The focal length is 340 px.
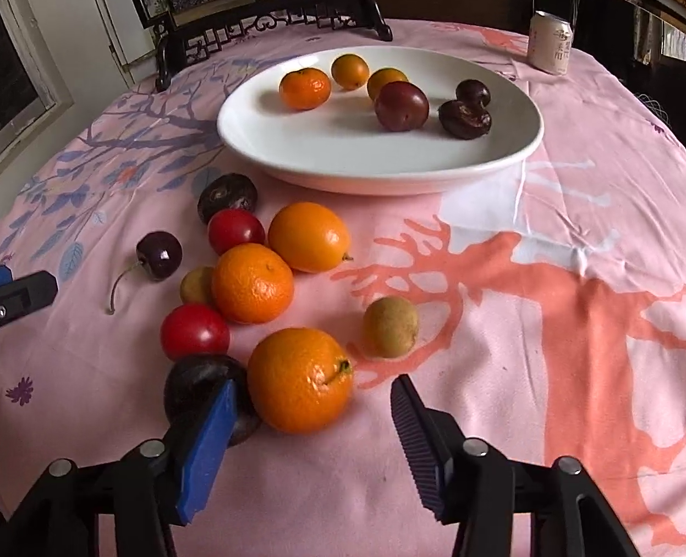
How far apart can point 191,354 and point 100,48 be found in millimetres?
1559

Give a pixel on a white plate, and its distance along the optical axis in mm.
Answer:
[320, 153], 230 mm

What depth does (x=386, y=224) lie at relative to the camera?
189 mm

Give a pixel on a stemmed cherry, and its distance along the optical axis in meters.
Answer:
(161, 255), 0.171 meters

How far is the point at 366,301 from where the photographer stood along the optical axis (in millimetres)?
162

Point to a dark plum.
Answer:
(205, 386)

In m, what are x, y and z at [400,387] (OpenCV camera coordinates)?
(0.020, 0.036, 0.107)

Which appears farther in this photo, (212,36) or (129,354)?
(212,36)

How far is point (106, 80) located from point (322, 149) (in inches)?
56.54

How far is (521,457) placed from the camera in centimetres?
11.0

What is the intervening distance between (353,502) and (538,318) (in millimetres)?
119

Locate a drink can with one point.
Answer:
(550,43)

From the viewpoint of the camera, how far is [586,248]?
6.55 inches

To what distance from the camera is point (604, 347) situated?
0.130m

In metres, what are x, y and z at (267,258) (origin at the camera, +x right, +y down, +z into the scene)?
(-0.034, -0.009, 0.149)

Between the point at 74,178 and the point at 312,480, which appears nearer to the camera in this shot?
the point at 312,480

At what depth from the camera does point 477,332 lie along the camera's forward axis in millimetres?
145

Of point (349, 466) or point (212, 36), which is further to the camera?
point (212, 36)

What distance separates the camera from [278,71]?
28.9 cm

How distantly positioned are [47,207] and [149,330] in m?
0.284

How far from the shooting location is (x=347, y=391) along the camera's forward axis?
4.51 inches
